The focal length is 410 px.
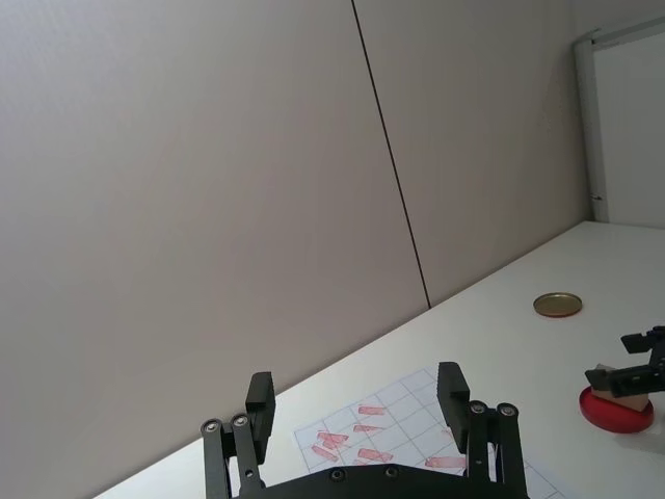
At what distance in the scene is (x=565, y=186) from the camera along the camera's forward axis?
818mm

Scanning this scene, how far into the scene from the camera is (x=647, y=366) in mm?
338

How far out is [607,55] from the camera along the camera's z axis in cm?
71.5

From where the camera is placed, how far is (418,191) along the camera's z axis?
660 mm

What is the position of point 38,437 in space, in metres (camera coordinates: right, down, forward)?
(-0.339, 0.223, 0.466)

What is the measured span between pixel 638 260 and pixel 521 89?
0.35m

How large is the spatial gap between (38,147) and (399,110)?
0.47 meters

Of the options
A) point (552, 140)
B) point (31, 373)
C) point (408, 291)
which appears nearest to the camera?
point (31, 373)

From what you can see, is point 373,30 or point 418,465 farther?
point 373,30

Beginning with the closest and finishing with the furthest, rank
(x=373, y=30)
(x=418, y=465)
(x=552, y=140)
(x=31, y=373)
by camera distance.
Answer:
(x=418, y=465)
(x=31, y=373)
(x=373, y=30)
(x=552, y=140)

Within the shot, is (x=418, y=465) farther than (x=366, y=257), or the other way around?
(x=366, y=257)

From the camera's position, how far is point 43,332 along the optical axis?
45.6 cm

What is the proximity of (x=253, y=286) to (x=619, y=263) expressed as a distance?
1.953 ft

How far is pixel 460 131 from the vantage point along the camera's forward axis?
0.68 metres

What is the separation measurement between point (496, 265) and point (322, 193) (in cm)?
37.8

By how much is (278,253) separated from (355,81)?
27.0 centimetres

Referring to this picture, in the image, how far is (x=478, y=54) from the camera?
2.224 ft

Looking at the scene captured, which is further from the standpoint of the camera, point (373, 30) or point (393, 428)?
point (373, 30)

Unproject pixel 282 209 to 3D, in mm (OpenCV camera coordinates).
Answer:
(-71, -46, 562)

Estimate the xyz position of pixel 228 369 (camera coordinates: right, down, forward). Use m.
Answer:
(-0.145, 0.172, 0.556)

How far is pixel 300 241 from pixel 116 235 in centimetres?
23.2

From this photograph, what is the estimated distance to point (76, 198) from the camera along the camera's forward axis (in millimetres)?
454

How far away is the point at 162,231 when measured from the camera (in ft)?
1.64
